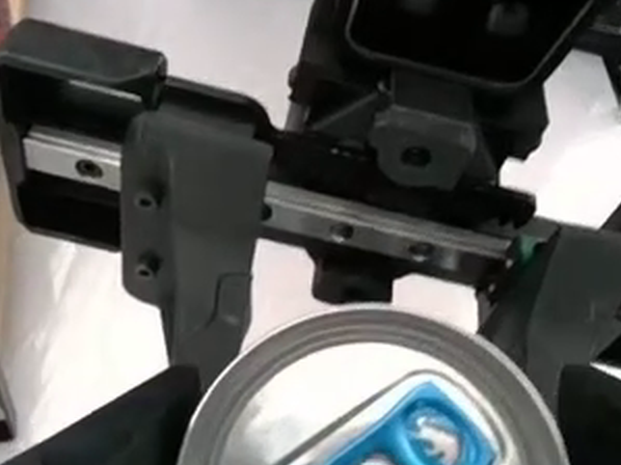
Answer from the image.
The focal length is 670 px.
Q1. The spot at pixel (277,48) is how far from the camera in centimeters? Leave out the unit.
A1. 53

Q2. i need the depth for the spot at pixel (397,146)
Report lengths in centimeters. Leave out the unit.
A2. 15

Q3. Checking: how far is the spot at pixel (221,283) from my camera right now in centimeters? Leave out the unit.
A3. 13

Q4. How far is the spot at pixel (277,48) away from the spot at pixel (109,326) in centimeters? Leave out the unit.
A4. 28

Q5. What's the distance from my viewpoint to the spot at pixel (109,326) in centimeters? Leave out the unit.
A5. 34

Q6. Check whether the spot at pixel (352,175) lies at a greater depth than the spot at pixel (416,412). (Y/N)
A6. Y

Q7. Along the viewing direction, how far away is the spot at pixel (331,254) in centimeters? Leave out the unit.
A7. 18

Q8. For the log: distance between the spot at pixel (416,412) and the spot at pixel (331,254) in centimeters? Leave out the unit.
A8. 9

